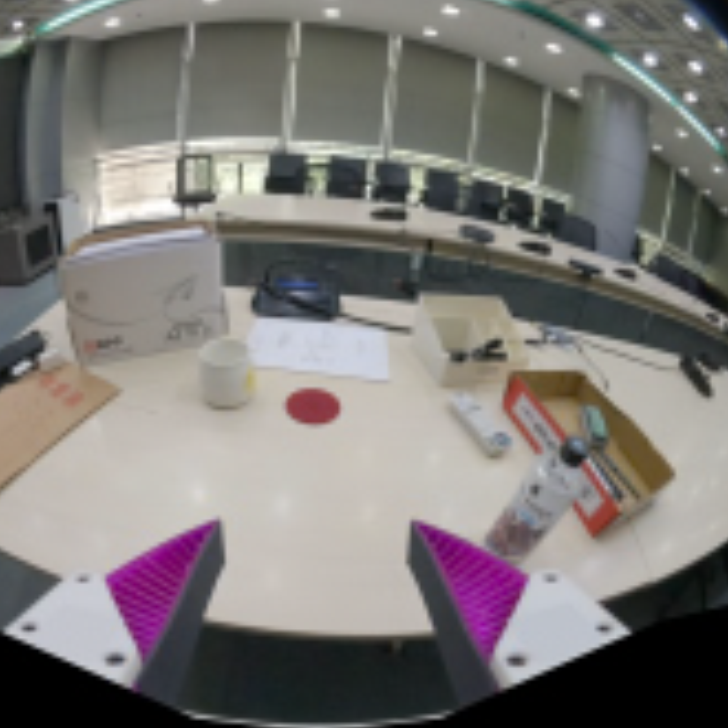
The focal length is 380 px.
Checking the table at pixel (x=266, y=487) against the cup at pixel (x=227, y=377), the one with less depth is the table.
Weighing pixel (x=628, y=434) against pixel (x=46, y=293) for camera distance, the nearer is pixel (x=628, y=434).
Between pixel (x=288, y=311) and the red disc at pixel (x=311, y=408), the nearer to the camera turns out to be the red disc at pixel (x=311, y=408).
